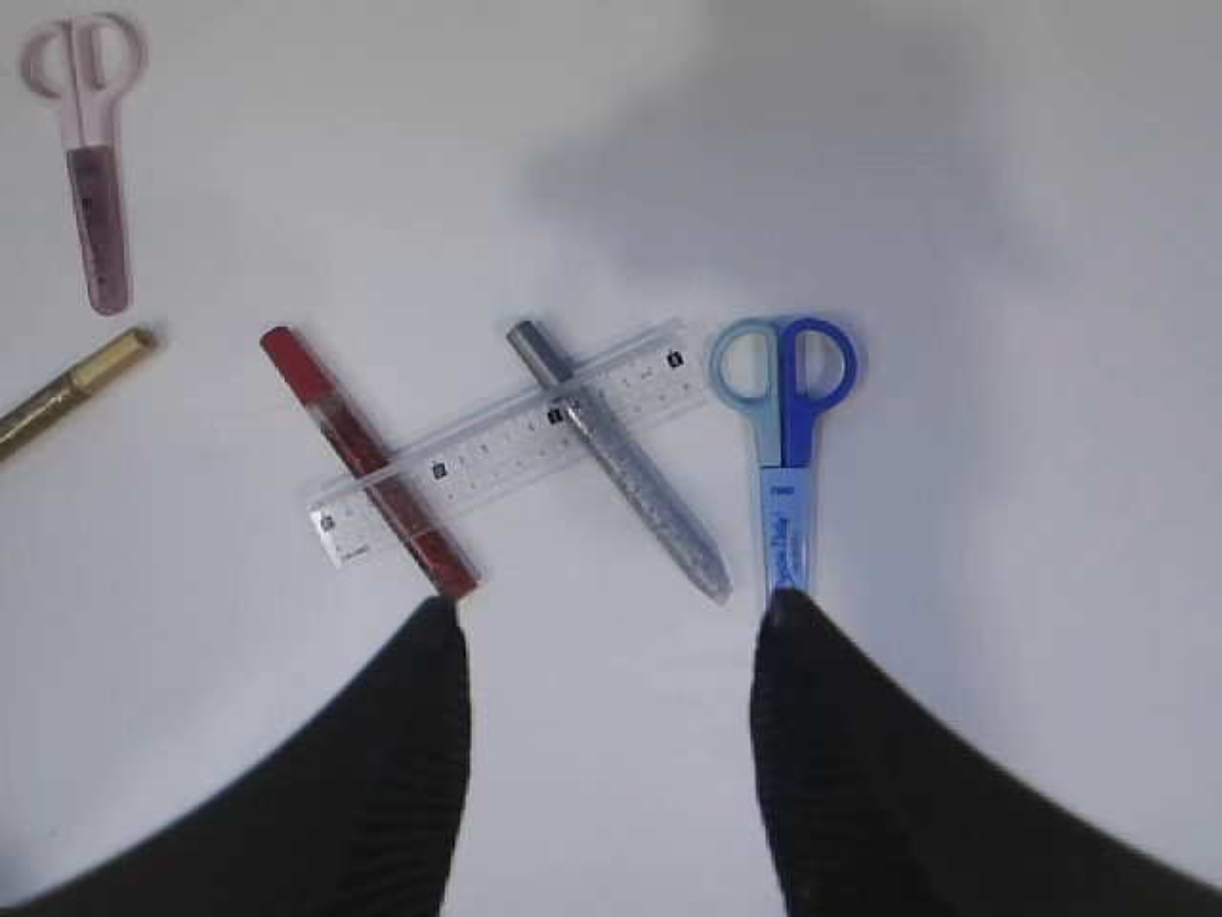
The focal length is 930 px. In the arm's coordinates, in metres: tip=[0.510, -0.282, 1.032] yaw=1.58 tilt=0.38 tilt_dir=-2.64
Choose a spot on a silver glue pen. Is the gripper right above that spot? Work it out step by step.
Silver glue pen: at (613, 447)
Going straight down, the gripper lands at: (709, 428)
Gap right in the image ~ -0.035 m
Gap up in the image ~ -0.006 m
Image right, in the arm's axes = (cos(yaw), sin(yaw)) = (cos(1.58), sin(1.58)) = (-0.009, 1.000)
Image up, in the arm's axes = (-sin(yaw), cos(yaw)) = (-1.000, -0.009)
Move = gap right * image right + gap up * image up = -0.035 * (-0.009, 1.000) + (-0.006) * (-1.000, -0.009) = (0.006, -0.035) m
New position = tip + move = (0.510, -0.282) + (0.006, -0.035) = (0.516, -0.317) m
Distance to move = sqrt(0.006**2 + (-0.035)**2) = 0.036 m
Lined up (within 0.02 m)? 0.036 >= 0.02, so no
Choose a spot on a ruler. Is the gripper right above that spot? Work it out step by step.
Ruler: at (520, 440)
Going straight down, the gripper lands at: (709, 428)
Gap right in the image ~ -0.070 m
Gap up in the image ~ -0.003 m
Image right, in the arm's axes = (cos(yaw), sin(yaw)) = (cos(1.58), sin(1.58)) = (-0.009, 1.000)
Image up, in the arm's axes = (-sin(yaw), cos(yaw)) = (-1.000, -0.009)
Move = gap right * image right + gap up * image up = -0.070 * (-0.009, 1.000) + (-0.003) * (-1.000, -0.009) = (0.004, -0.070) m
New position = tip + move = (0.510, -0.282) + (0.004, -0.070) = (0.514, -0.352) m
Distance to move = sqrt(0.004**2 + (-0.070)**2) = 0.070 m
Lined up (within 0.02 m)? 0.070 >= 0.02, so no
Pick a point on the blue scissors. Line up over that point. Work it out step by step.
Blue scissors: at (783, 415)
Going straight down, the gripper lands at: (709, 428)
Gap right in the image ~ 0.028 m
Gap up in the image ~ 0.006 m
Image right, in the arm's axes = (cos(yaw), sin(yaw)) = (cos(1.58), sin(1.58)) = (-0.009, 1.000)
Image up, in the arm's axes = (-sin(yaw), cos(yaw)) = (-1.000, -0.009)
Move = gap right * image right + gap up * image up = 0.028 * (-0.009, 1.000) + 0.006 * (-1.000, -0.009) = (-0.006, 0.028) m
New position = tip + move = (0.510, -0.282) + (-0.006, 0.028) = (0.504, -0.254) m
Distance to move = sqrt((-0.006)**2 + 0.028**2) = 0.029 m
Lined up to begin with (within 0.02 m)? 0.029 >= 0.02, so no
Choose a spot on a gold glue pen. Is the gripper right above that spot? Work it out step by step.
Gold glue pen: at (58, 400)
Going straight down, the gripper lands at: (709, 428)
Gap right in the image ~ -0.268 m
Gap up in the image ~ 0.009 m
Image right, in the arm's axes = (cos(yaw), sin(yaw)) = (cos(1.58), sin(1.58)) = (-0.009, 1.000)
Image up, in the arm's axes = (-sin(yaw), cos(yaw)) = (-1.000, -0.009)
Move = gap right * image right + gap up * image up = -0.268 * (-0.009, 1.000) + 0.009 * (-1.000, -0.009) = (-0.007, -0.268) m
New position = tip + move = (0.510, -0.282) + (-0.007, -0.268) = (0.503, -0.550) m
Distance to move = sqrt((-0.007)**2 + (-0.268)**2) = 0.268 m
Lined up (within 0.02 m)? 0.268 >= 0.02, so no
